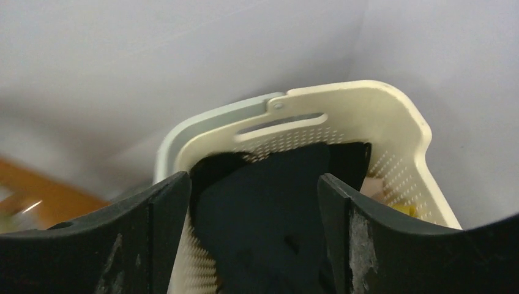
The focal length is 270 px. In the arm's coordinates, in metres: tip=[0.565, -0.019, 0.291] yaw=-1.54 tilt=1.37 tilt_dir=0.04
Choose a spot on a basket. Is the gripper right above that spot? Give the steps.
Basket: pixel (361, 110)
Where the gripper would land: (268, 222)
Error right in the image: about 0.107 m
Error up in the image: about 0.125 m
Image right, in the arm's axes = (cos(yaw), sin(yaw)) = (cos(-1.54), sin(-1.54)) = (0.031, -1.000)
Image up, in the arm's axes = (-sin(yaw), cos(yaw)) = (1.000, 0.031)
Move = error right * image right + error up * image up = 0.107 * (0.031, -1.000) + 0.125 * (1.000, 0.031) = (0.128, -0.103) m
New position = tip + move = (0.565, -0.019) + (0.128, -0.103) = (0.693, -0.122) m
Length of the move = sqrt(0.128^2 + (-0.103)^2) = 0.164 m
Lined up (within 0.02 m)? 0.164 >= 0.02, so no
